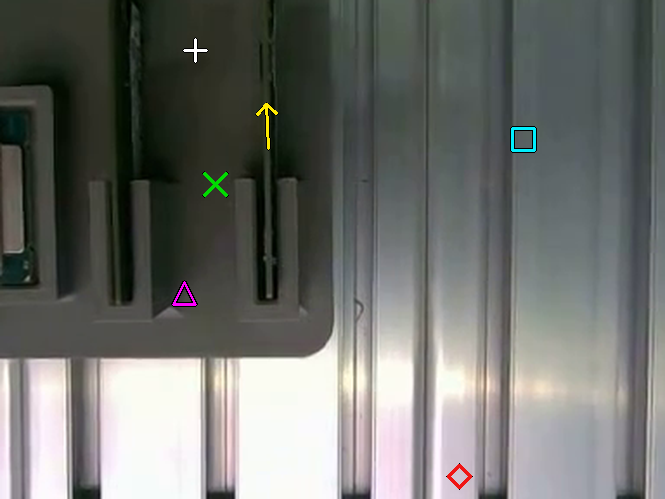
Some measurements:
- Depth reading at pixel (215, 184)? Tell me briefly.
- The picture puts pixel (215, 184) at a depth of 18.7cm.
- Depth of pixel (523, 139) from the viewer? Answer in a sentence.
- Relative to the camera, pixel (523, 139) sits at a depth of 19.7cm.
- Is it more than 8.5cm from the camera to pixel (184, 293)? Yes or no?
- Yes.
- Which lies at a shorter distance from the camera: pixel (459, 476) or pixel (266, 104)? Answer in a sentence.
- When pixel (459, 476) and pixel (266, 104) are compared by distance to the camera, the closer is pixel (266, 104).
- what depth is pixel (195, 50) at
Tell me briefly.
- In this image, the depth of pixel (195, 50) is roughly 18.4cm.
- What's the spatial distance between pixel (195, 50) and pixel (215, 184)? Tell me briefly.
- distance from pixel (195, 50) to pixel (215, 184) is roughly 3.7cm
